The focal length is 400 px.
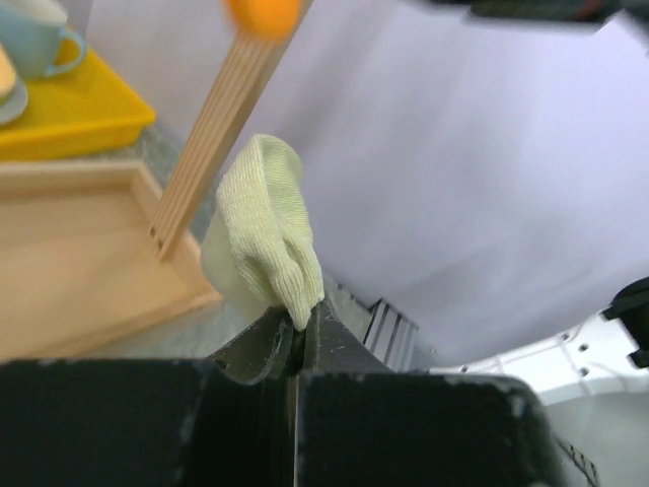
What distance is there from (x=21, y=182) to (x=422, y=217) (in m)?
0.54

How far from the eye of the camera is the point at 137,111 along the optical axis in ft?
2.02

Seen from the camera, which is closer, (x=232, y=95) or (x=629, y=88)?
(x=232, y=95)

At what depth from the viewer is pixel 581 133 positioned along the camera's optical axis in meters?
0.51

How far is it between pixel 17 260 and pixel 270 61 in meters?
0.34

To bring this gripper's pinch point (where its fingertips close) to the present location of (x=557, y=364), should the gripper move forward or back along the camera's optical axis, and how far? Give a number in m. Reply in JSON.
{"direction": "forward", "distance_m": 0.218}

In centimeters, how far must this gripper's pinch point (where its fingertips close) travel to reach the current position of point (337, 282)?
57.3

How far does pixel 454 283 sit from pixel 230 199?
2.083 ft

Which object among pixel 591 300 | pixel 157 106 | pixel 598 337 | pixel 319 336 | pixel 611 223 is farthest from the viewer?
pixel 157 106

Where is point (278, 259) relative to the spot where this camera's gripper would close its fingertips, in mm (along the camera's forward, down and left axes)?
(-53, -14, 5)

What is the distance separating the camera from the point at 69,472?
0.094ft

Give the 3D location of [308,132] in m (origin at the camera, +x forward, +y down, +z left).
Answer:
(0.638, -0.182, 0.023)

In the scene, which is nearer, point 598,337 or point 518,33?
point 598,337

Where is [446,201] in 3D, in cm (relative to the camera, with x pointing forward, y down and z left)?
(61.5, -6.9, -19.2)

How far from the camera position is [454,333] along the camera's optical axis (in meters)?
0.73

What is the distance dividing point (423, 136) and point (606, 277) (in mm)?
346

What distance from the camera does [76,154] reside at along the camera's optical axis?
550 millimetres

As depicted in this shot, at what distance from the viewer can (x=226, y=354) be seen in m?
0.08

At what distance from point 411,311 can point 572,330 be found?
0.36 meters

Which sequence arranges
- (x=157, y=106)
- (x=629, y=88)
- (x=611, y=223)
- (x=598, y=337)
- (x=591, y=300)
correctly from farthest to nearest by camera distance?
(x=157, y=106) > (x=591, y=300) > (x=611, y=223) > (x=629, y=88) > (x=598, y=337)

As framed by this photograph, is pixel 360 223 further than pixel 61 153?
Yes

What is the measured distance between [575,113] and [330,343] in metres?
0.56

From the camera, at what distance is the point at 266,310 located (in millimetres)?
115

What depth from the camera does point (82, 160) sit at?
55.2cm

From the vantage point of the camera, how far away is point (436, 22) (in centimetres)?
51.3

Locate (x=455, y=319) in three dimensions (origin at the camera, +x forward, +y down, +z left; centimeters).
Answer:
(71.1, 13.1, -23.8)

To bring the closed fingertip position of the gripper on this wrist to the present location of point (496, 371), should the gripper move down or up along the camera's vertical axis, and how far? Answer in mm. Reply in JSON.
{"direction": "down", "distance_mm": 110}
